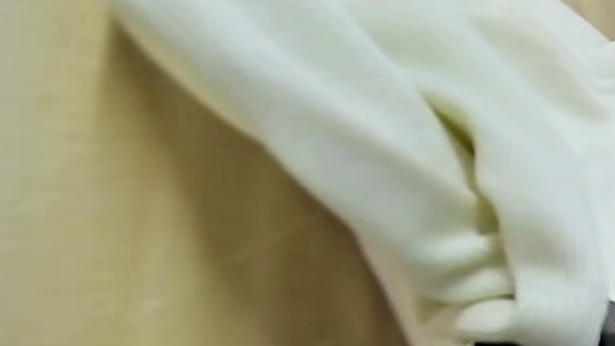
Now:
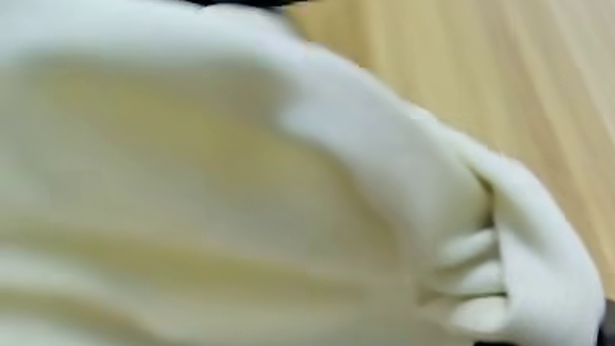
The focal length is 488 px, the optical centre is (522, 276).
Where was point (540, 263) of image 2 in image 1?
moved
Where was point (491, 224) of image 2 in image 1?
moved
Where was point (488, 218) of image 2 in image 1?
moved
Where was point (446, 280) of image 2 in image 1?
moved
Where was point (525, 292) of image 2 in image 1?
moved
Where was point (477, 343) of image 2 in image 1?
on the gripper
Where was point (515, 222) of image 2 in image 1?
moved
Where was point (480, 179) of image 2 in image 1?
moved
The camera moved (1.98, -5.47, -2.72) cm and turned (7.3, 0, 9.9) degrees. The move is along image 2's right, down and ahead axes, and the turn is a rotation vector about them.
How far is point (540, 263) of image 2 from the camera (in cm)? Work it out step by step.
In image 1: it moved, so can't triangulate
Depth ≈ 6.8 cm
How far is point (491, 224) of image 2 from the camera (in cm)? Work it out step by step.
In image 1: it moved, so can't triangulate
Depth ≈ 7.3 cm
